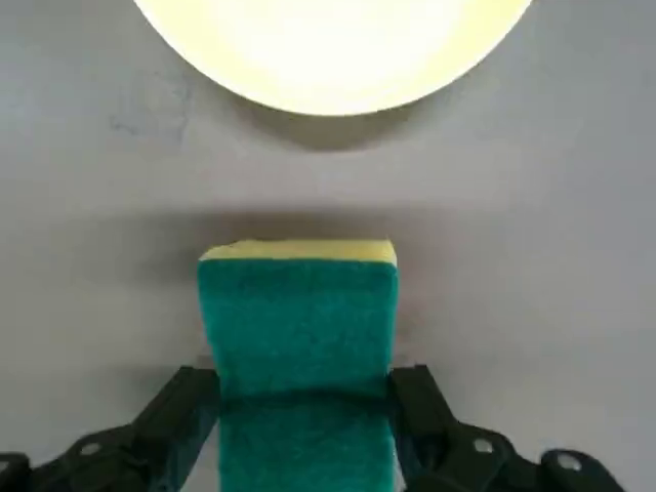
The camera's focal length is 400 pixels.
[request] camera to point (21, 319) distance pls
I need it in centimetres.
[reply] About 16.7 centimetres from the camera.
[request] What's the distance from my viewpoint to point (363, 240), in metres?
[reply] 0.160 metres or so.
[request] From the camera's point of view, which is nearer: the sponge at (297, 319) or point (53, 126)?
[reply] The sponge at (297, 319) sits closer.
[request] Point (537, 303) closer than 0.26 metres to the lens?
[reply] Yes.
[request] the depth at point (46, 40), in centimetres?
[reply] Estimated at 14.4 centimetres.
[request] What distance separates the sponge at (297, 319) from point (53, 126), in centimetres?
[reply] That's roughly 12.1 centimetres.
